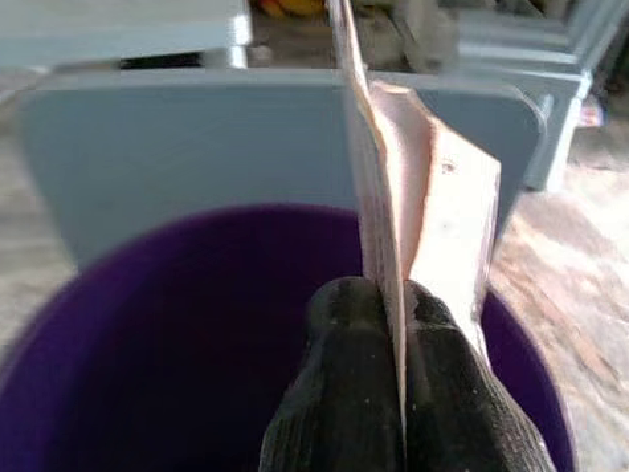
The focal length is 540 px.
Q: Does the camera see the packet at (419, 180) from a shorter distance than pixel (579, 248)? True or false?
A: True.
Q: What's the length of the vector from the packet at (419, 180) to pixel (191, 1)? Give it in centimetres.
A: Close to 81.6 centimetres.
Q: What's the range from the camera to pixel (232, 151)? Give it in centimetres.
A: Somewhere near 38.3 centimetres.
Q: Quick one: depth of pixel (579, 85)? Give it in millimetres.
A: It's roughly 1130 millimetres from the lens.
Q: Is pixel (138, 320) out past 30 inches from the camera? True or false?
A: False.
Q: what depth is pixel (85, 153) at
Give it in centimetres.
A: Somewhere near 37.4 centimetres.
